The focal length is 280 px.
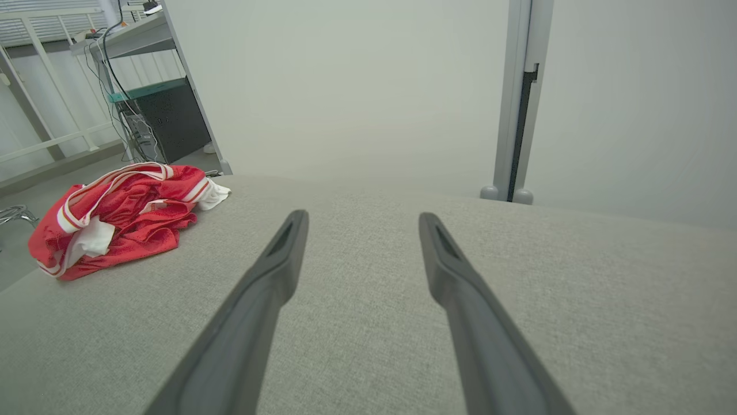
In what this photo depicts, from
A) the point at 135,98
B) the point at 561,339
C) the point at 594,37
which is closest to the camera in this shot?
the point at 561,339

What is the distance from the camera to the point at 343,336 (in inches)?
8.72

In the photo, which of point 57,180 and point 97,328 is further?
point 57,180

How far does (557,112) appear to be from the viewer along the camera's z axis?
1.718 feet

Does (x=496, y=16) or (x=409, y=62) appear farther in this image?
(x=409, y=62)

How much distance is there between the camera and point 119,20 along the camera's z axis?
1.343 meters

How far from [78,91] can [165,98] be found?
120.0 cm

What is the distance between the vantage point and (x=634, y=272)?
24.1 centimetres

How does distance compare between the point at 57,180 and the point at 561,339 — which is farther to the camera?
the point at 57,180

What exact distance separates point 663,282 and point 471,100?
460 mm

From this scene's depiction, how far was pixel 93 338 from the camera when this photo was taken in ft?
0.846

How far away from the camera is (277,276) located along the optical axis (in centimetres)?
7.8

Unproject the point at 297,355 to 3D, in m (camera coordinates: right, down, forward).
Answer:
(-0.053, 0.115, 0.213)

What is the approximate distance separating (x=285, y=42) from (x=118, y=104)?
162.5cm

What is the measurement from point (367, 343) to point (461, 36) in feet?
1.867

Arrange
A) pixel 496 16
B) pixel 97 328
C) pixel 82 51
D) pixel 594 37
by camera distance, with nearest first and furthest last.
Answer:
pixel 97 328, pixel 594 37, pixel 496 16, pixel 82 51

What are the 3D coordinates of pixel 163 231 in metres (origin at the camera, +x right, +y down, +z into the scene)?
(-0.274, 0.037, 0.372)

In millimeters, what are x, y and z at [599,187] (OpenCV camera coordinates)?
(463, -33, 550)

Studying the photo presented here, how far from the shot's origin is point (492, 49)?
52.6cm

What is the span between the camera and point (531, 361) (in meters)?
0.057

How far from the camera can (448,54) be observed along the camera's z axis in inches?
22.21

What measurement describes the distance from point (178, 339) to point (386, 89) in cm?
60.9

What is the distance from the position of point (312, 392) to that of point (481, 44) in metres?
0.607
